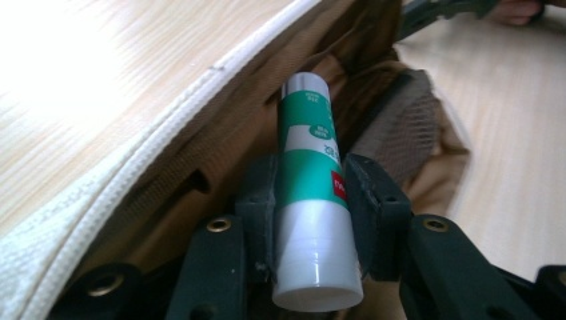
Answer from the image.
**Question:** what depth is the spot at pixel (525, 15) at
Answer in centimetres.
**Answer:** 25.7

**Question:** How much extra depth does the spot at pixel (299, 198) have over the spot at pixel (458, 291) (centimetres)?
**Answer:** 3.7

**Question:** The spot at pixel (499, 55) — depth (centimetres)?
**Answer:** 25.2

**Question:** Checking: how far is the spot at pixel (34, 56) from my camera right now (centimetres)?
**Answer:** 22.4

**Question:** I want to know how far the spot at pixel (299, 198) is from the spot at pixel (499, 258). Answer in centimetres.
**Answer:** 14.5

